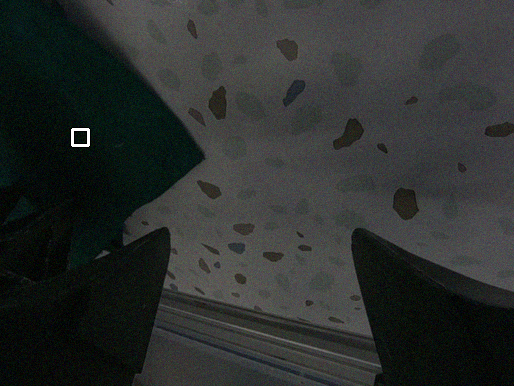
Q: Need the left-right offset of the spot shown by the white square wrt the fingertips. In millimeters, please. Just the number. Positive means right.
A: -129
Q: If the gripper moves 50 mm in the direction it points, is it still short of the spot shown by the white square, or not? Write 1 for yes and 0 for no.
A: 1
